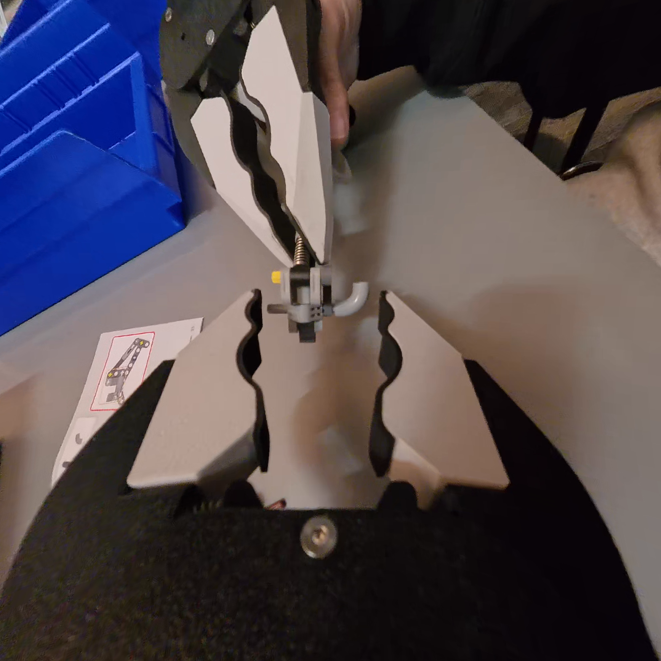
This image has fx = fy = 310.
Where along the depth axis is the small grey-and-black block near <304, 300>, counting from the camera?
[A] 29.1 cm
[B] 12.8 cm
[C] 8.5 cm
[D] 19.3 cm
[B]
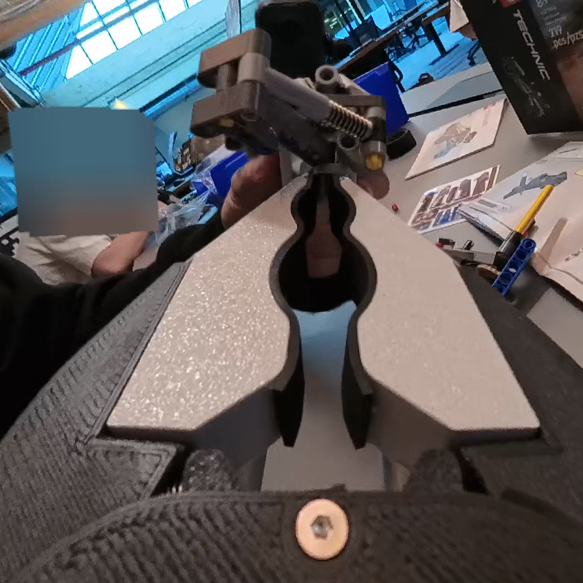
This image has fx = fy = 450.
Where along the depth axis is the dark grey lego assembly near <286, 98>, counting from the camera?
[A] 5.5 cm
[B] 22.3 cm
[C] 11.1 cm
[C]
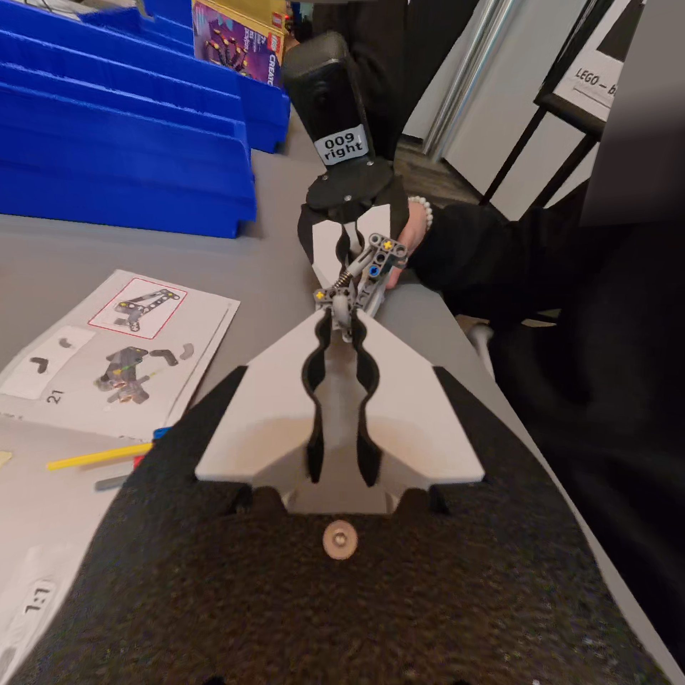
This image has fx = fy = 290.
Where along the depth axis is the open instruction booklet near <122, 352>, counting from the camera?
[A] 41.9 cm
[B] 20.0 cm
[B]
